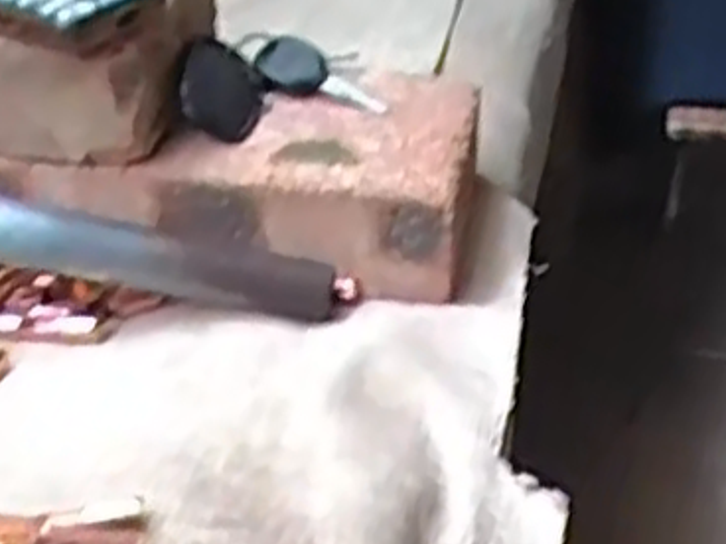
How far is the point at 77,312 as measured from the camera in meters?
0.48

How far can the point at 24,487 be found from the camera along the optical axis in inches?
15.93

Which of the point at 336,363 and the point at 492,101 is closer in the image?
the point at 336,363

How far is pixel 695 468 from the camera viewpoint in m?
1.13

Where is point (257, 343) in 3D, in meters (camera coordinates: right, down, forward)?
(-0.039, 0.026, 0.461)

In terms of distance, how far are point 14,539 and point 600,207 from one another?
3.397ft

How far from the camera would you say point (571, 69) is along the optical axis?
125.0 centimetres

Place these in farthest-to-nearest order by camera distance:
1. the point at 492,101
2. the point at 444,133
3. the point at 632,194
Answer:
the point at 632,194 → the point at 492,101 → the point at 444,133

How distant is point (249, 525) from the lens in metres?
0.39

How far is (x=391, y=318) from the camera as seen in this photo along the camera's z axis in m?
0.48

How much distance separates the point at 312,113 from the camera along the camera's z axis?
1.688 feet

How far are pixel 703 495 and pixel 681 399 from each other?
88 mm

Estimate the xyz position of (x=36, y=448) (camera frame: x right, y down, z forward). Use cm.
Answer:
(-10.9, 5.9, 42.1)

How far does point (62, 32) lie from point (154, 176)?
6.9cm

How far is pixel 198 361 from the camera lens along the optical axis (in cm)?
45.4

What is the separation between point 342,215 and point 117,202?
0.09 metres

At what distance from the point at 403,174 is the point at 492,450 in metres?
0.11

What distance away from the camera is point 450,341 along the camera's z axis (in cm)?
47.0

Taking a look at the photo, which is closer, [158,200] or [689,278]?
[158,200]

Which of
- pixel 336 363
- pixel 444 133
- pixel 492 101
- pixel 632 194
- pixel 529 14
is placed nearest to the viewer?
pixel 336 363

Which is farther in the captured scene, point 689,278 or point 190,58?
point 689,278

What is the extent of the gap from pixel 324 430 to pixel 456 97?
0.17 metres

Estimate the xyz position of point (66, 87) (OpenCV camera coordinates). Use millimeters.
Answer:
(-111, -69, 468)
